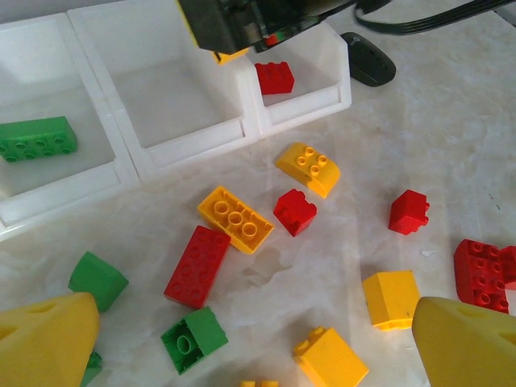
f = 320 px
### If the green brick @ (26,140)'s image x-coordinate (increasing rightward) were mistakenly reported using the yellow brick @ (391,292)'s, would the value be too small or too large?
too large

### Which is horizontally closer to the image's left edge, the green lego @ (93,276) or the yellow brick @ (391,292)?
the green lego

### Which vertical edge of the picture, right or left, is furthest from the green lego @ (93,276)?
right

